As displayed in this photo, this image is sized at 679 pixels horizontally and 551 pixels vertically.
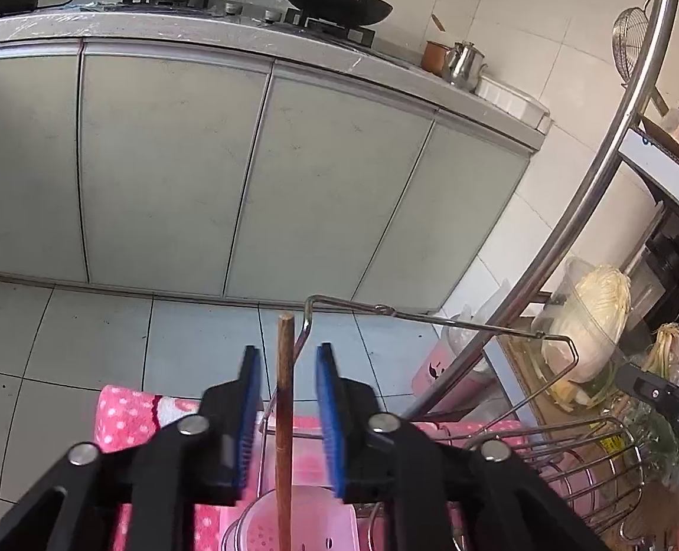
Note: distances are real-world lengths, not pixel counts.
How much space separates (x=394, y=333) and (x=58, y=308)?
1093 mm

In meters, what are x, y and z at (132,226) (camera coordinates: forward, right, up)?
(0.780, -0.501, 0.120)

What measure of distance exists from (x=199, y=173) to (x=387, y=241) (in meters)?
0.545

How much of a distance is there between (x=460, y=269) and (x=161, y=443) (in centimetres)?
123.0

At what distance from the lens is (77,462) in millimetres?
52

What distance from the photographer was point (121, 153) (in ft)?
2.133

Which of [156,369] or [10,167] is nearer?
[10,167]

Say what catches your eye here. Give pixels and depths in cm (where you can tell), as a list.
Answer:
- wire utensil rack (583, 461)
- wooden chopstick (283, 443)
- pink dotted cloth (129, 420): 27.6 cm

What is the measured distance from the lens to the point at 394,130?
797mm

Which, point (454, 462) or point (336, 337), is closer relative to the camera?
point (454, 462)

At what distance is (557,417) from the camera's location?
45.6 cm

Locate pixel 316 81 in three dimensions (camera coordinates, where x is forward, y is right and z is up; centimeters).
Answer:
(67.4, -3.8, 39.8)

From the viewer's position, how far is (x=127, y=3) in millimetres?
578

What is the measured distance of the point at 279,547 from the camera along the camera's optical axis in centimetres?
13.5

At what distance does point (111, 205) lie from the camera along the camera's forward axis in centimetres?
72.3

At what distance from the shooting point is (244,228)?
878 millimetres

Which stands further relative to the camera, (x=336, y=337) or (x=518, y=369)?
(x=336, y=337)

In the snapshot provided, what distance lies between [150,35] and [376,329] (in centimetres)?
108.7
